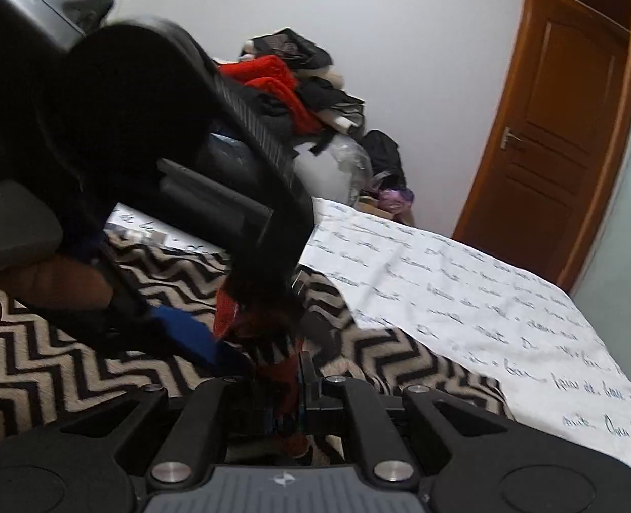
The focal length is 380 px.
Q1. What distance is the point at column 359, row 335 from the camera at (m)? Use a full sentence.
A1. The depth at the point at column 359, row 335 is 0.3 m.

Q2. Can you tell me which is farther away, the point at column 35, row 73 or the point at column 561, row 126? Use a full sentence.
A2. When the point at column 35, row 73 and the point at column 561, row 126 are compared by camera distance, the farther is the point at column 561, row 126.

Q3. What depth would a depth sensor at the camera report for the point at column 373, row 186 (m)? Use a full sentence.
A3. From where the picture was taken, the point at column 373, row 186 is about 2.1 m away.

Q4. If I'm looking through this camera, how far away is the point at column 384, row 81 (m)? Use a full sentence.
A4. The distance from the camera to the point at column 384, row 81 comes out to 2.3 m.

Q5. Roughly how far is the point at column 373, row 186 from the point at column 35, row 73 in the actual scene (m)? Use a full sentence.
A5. The segment joining the point at column 373, row 186 and the point at column 35, row 73 has a length of 2.1 m.

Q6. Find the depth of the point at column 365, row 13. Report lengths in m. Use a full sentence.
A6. The range from the camera to the point at column 365, row 13 is 2.1 m.

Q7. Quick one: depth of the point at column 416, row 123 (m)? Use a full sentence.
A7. The image puts the point at column 416, row 123 at a depth of 2.3 m.

